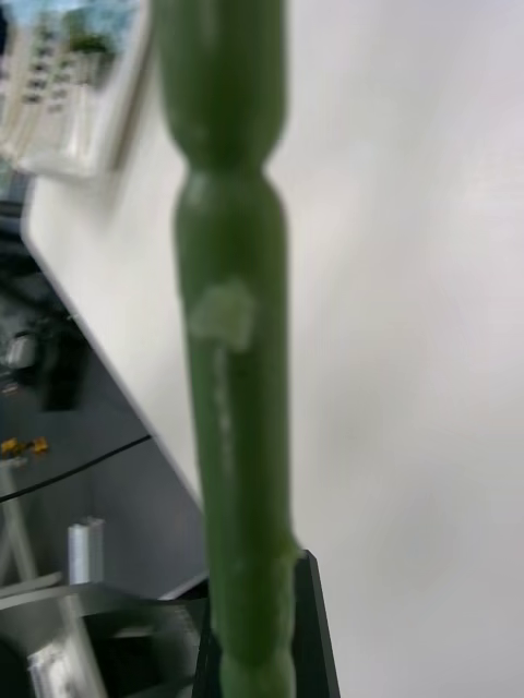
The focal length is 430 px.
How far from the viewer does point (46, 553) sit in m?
2.852

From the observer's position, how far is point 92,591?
0.457m

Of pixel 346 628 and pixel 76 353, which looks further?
pixel 76 353

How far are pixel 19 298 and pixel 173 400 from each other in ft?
3.533

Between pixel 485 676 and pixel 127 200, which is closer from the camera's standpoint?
pixel 485 676

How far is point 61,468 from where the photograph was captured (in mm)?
2738

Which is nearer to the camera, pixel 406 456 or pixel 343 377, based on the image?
pixel 406 456

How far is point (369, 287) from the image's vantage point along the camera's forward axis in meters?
0.307

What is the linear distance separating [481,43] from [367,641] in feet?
1.297

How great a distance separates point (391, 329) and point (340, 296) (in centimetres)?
5.2

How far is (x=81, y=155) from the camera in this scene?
721 millimetres

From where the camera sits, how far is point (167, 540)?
184.1 centimetres

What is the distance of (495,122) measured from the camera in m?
0.252

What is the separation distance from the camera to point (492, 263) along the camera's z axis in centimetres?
24.8

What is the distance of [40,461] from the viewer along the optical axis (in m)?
3.030

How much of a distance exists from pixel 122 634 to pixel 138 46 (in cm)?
72.4

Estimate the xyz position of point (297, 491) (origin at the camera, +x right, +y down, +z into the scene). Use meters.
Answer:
(0.033, 0.113, 0.344)

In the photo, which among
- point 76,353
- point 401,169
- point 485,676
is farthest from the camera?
point 76,353

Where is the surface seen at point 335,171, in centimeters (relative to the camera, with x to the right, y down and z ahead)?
(6.2, -14.1, 33.6)

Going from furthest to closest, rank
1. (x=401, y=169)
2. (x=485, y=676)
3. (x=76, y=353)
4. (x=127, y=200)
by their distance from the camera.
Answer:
1. (x=76, y=353)
2. (x=127, y=200)
3. (x=401, y=169)
4. (x=485, y=676)

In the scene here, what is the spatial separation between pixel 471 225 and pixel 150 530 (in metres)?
2.006

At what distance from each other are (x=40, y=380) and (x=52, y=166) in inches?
86.38

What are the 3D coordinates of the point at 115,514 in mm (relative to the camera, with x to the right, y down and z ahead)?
(-724, 841, 2190)
